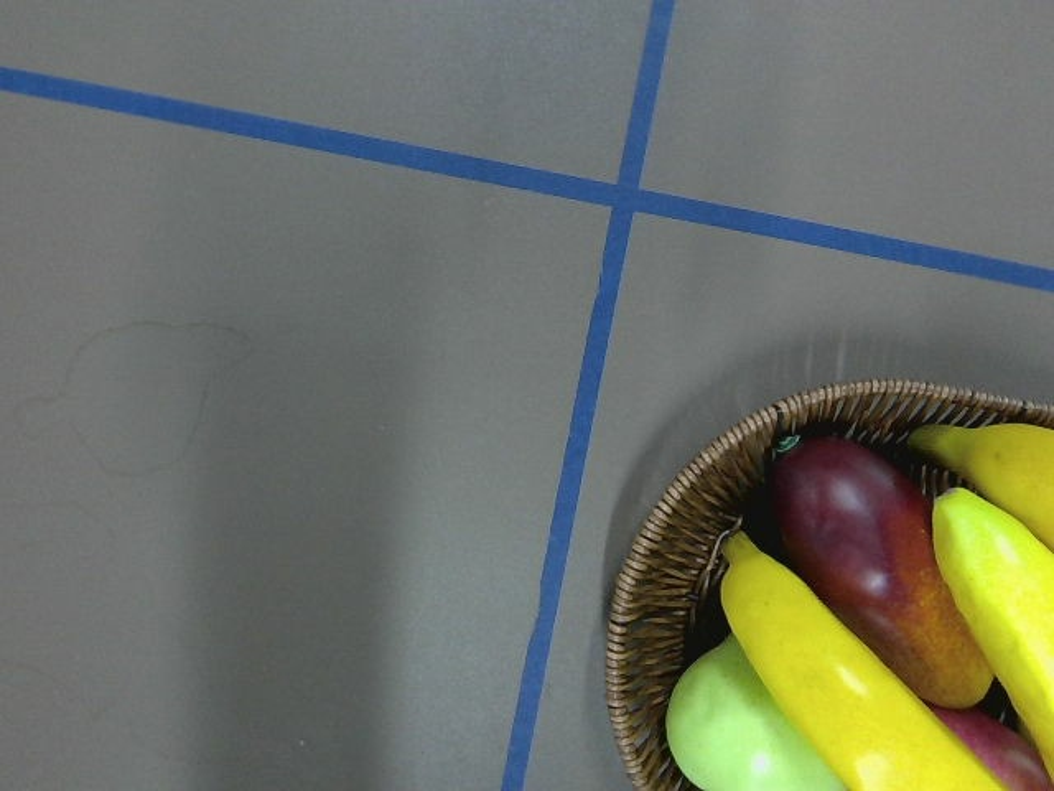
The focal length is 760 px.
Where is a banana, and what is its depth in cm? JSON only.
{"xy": [1005, 457], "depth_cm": 27.6}
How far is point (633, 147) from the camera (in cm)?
34.2
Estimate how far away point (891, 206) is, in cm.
35.0
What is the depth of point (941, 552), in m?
0.28
